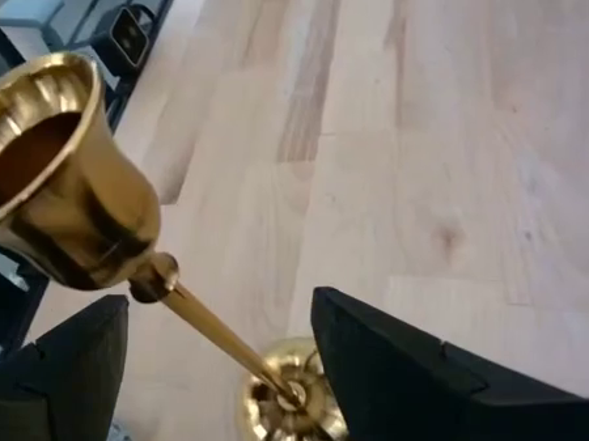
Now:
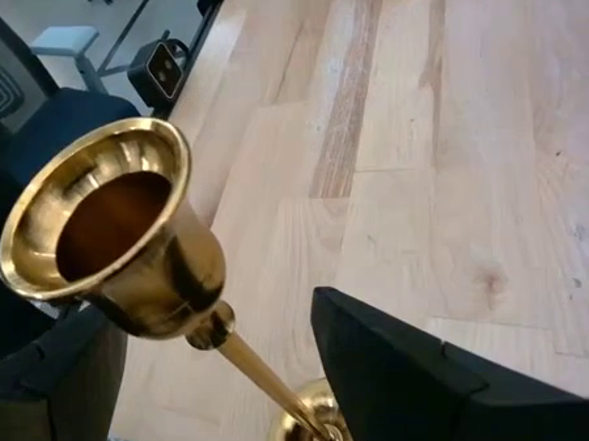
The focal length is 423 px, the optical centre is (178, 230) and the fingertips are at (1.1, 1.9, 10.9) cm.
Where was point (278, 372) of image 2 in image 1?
[242, 335]
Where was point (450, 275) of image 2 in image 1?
[411, 232]
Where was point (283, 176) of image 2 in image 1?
[250, 141]
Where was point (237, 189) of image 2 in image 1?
[204, 157]
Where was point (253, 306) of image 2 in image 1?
[221, 271]
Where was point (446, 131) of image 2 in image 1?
[409, 91]
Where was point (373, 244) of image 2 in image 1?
[338, 205]
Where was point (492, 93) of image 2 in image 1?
[454, 51]
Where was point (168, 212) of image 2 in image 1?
[77, 140]
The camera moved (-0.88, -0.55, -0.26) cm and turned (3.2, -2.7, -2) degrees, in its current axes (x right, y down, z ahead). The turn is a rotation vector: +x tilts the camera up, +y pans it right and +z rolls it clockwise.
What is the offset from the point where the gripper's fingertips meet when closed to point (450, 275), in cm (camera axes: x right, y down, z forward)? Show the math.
Match in image 1: (411, 232)
Lens distortion: small, but the point shifts too little to triangulate reliably
Depth by eye ~ 21.7 cm
Right of the camera ~ 14.2 cm
Down from the camera ~ 2.3 cm
Offset = (right, down, depth) - fingertips = (14.2, 2.3, 21.7) - (1.1, 1.9, 10.9) = (13.1, 0.4, 10.8) cm
Is that point where the fingertips would close? no
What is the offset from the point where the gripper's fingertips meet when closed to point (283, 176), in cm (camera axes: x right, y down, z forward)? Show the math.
Match in image 1: (250, 141)
Lens distortion: small, but the point shifts too little to triangulate reliably
Depth by eye ~ 31.0 cm
Right of the camera = (x - centre x) * depth / focal length = (283 - 178) * 31.0 / 423 = 7.7 cm
Down from the camera = (y - centre y) * depth / focal length = (176 - 230) * 31.0 / 423 = -4.0 cm
Offset = (right, down, depth) - fingertips = (7.7, -4.0, 31.0) - (1.1, 1.9, 10.9) = (6.6, -5.9, 20.1) cm
Is that point where the fingertips would close? no
